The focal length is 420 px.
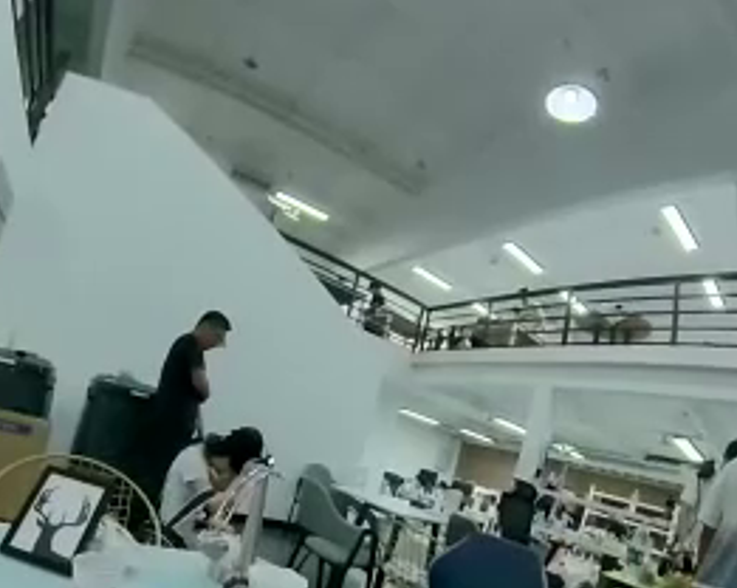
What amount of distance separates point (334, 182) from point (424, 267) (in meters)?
1.781

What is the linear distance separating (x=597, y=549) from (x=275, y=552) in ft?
10.472

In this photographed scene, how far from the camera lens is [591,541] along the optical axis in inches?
148.73

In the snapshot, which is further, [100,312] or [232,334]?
[232,334]

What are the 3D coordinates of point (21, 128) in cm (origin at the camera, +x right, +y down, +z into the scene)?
(-233.1, -140.3, 253.5)

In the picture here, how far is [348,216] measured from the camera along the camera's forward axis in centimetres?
689.6

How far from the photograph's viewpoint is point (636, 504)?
3.773m

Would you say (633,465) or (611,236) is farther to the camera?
(611,236)

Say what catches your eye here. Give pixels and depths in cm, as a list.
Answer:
- cup (88,586): 36.6 cm

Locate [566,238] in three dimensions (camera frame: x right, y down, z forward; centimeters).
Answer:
(236.8, -73.4, 541.4)

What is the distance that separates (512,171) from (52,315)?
510.8 cm

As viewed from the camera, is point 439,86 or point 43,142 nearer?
point 43,142

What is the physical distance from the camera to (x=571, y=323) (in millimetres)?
5269

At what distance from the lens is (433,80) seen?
487.0 centimetres

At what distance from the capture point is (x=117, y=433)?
230.7cm

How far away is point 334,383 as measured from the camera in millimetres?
4182

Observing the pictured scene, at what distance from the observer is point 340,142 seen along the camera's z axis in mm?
5954

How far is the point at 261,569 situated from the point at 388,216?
6.278m
